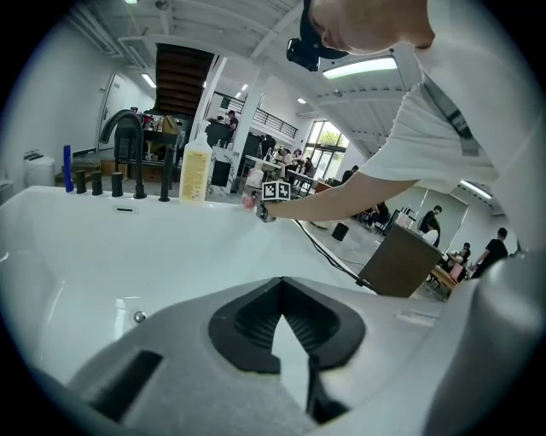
[request] How far into the scene is the bottle at x=252, y=183, counting from the camera? In m, please. Number only.
[reply] 0.53
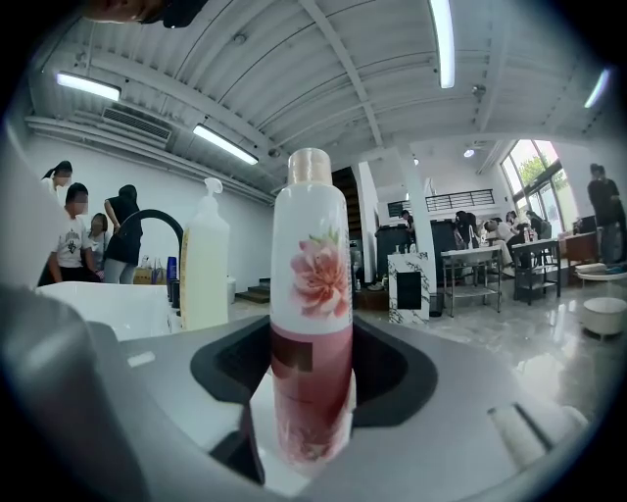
[request] How far into the scene is pixel x=358, y=249, counting from the camera? In m, please. Number only.
[reply] 3.12
